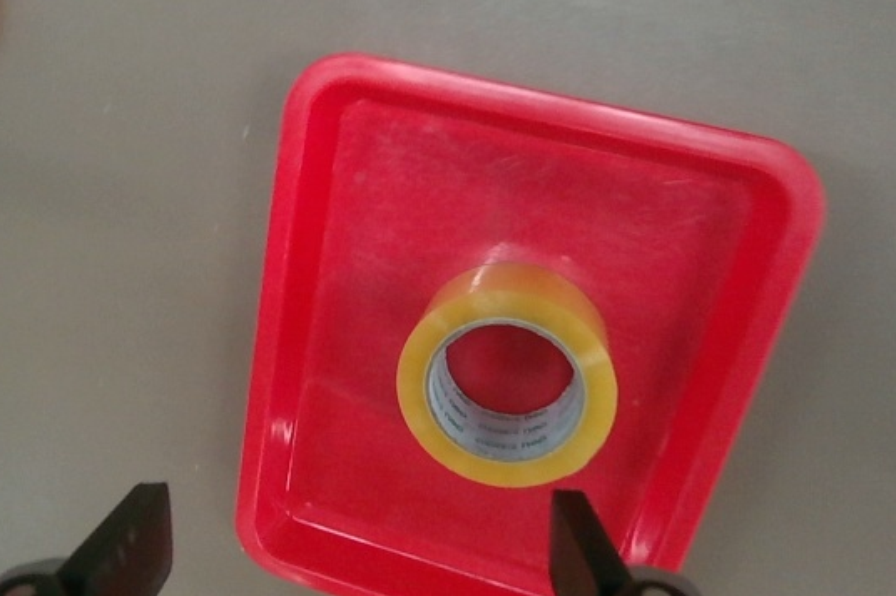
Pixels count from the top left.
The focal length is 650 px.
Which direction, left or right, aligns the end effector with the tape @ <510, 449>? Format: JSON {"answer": "right"}
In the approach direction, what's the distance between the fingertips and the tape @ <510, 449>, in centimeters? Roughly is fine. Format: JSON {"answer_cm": 18}
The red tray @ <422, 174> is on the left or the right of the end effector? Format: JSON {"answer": "right"}
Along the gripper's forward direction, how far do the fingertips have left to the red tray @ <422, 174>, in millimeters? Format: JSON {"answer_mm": 204}
